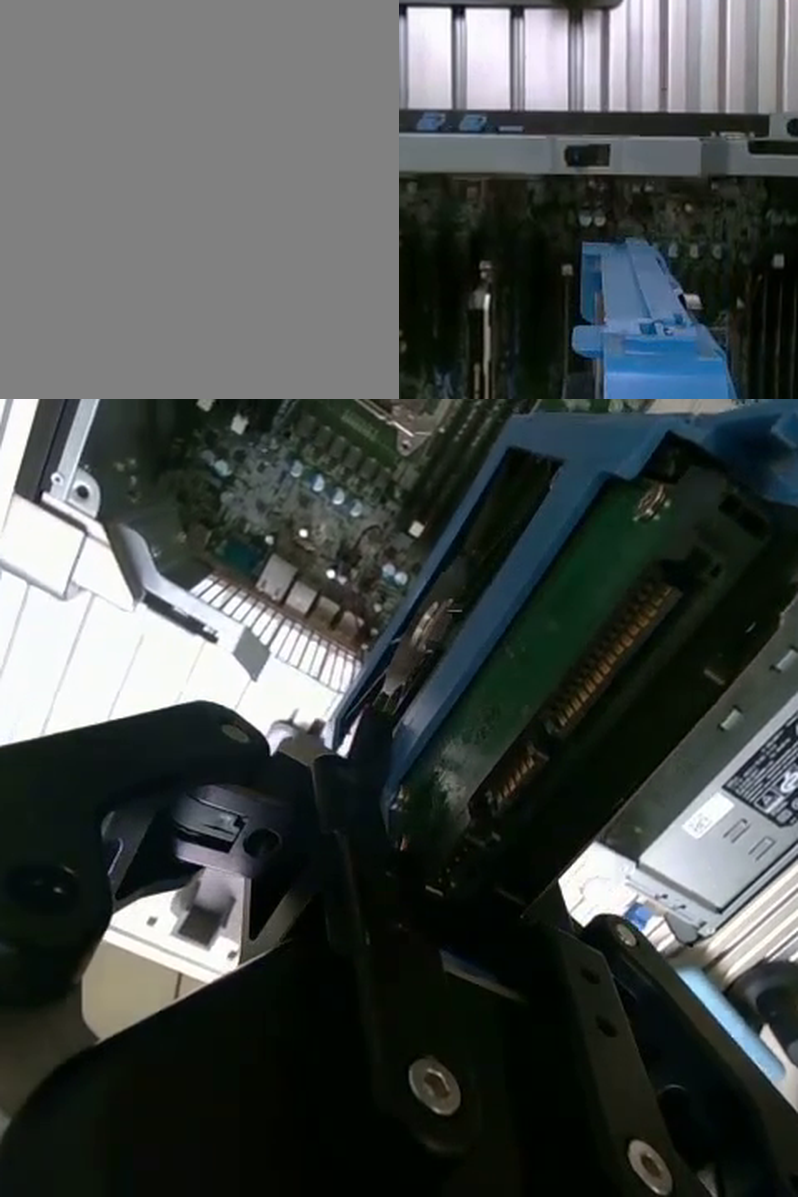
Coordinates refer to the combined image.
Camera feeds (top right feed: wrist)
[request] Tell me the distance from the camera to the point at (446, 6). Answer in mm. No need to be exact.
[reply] 469
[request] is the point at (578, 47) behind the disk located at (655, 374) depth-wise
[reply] Yes
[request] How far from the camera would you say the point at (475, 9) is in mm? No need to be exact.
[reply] 471
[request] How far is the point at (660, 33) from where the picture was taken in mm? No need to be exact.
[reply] 476
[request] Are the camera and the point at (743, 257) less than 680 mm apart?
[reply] Yes
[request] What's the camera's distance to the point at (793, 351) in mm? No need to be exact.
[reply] 482
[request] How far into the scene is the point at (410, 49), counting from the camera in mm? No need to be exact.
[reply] 471
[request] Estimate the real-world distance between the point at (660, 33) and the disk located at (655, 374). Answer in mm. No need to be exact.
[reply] 388
